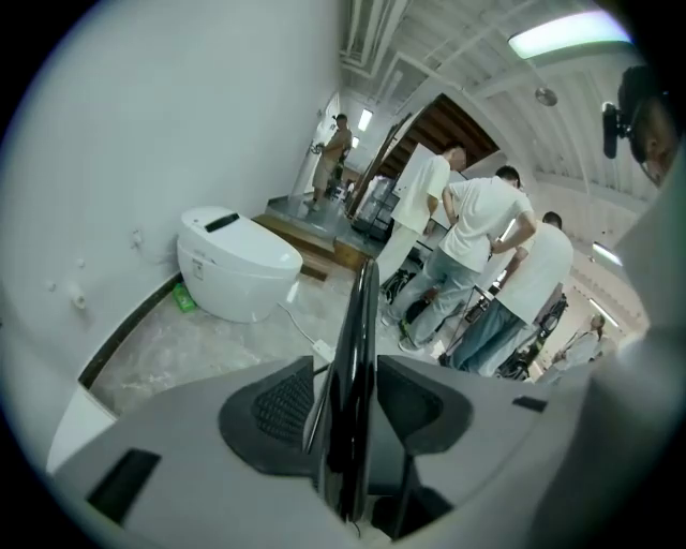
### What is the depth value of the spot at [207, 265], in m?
0.587 m

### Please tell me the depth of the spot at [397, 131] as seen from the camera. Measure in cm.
262.0 cm

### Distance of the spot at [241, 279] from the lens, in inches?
25.9 in

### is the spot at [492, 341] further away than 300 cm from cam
no

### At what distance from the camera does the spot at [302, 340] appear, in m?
0.972 m

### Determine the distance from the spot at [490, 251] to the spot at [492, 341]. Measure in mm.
825 mm

